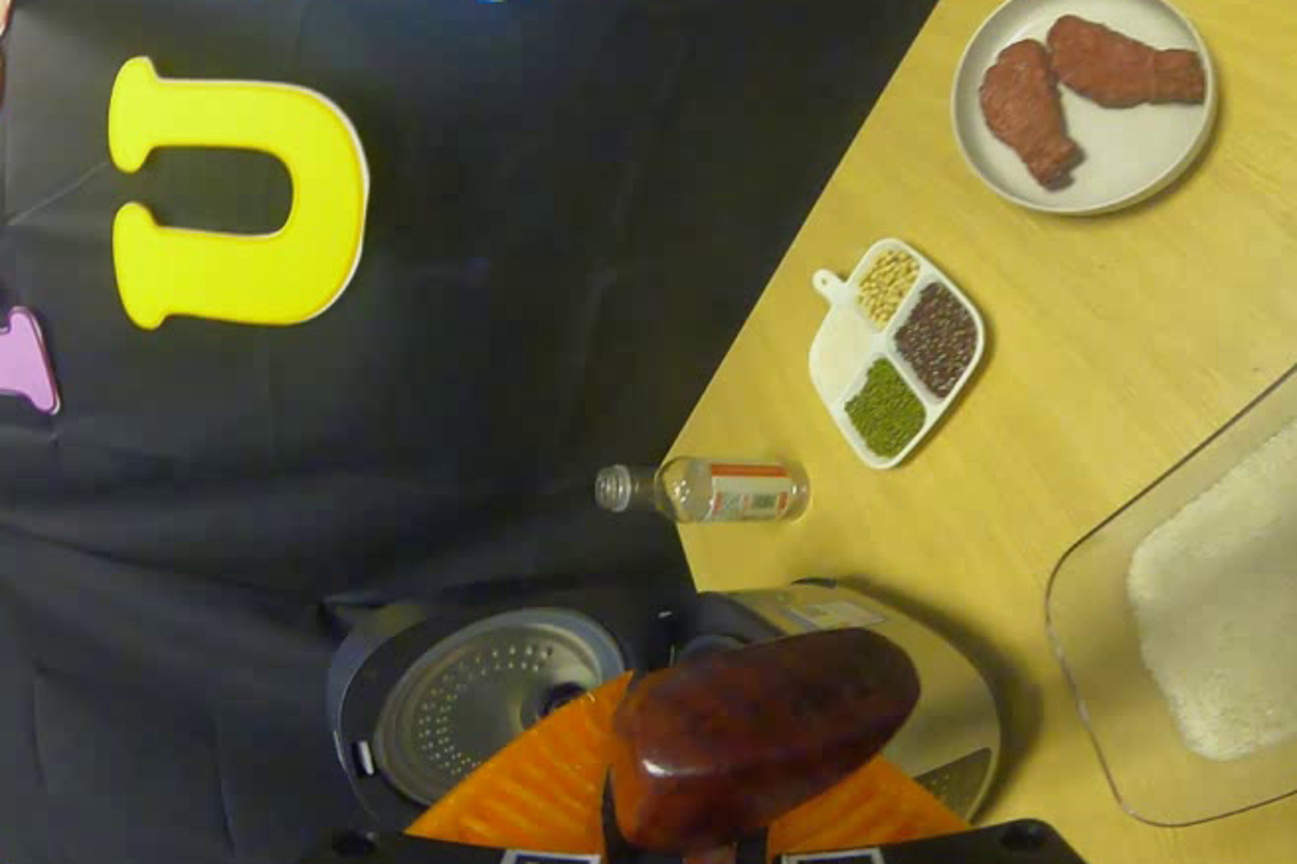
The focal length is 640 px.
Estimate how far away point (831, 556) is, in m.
0.55
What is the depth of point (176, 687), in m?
0.73
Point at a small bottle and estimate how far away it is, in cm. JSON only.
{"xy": [702, 491], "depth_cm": 53.6}
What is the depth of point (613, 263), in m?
0.68
